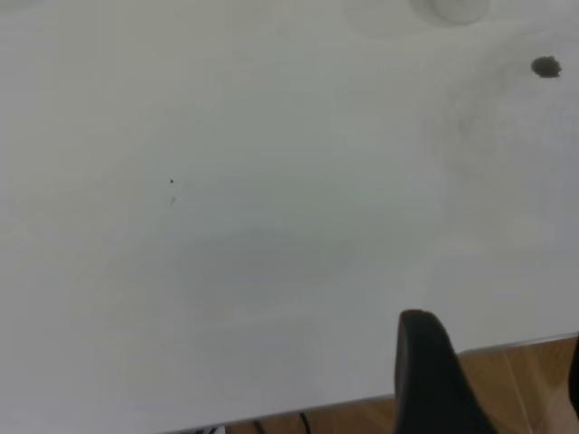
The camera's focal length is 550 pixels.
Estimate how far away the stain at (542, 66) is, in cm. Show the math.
True span ≈ 3.2 cm
Edges: (531, 66), (561, 66)
Span in pixels = 561 - 531 = 30 px
Distance = focal length * true span / span in pixels = 550 * 3.2 / 30 = 58.7 cm
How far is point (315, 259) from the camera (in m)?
0.51
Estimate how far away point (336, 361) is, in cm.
47.2
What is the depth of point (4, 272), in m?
0.52
